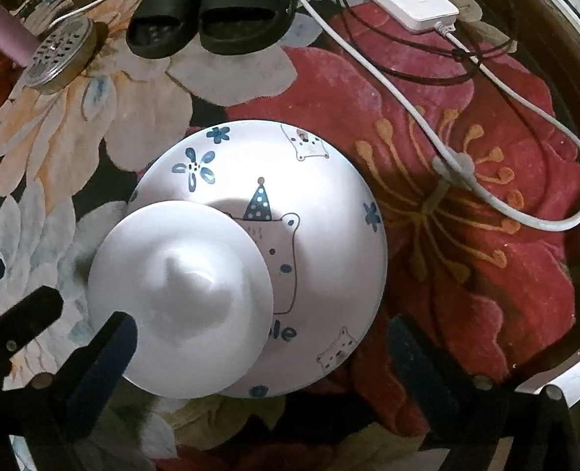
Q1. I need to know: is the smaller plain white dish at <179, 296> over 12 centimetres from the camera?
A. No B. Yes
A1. B.

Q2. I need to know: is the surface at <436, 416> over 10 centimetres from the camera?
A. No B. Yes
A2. A.

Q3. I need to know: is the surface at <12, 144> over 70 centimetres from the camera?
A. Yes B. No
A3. B.

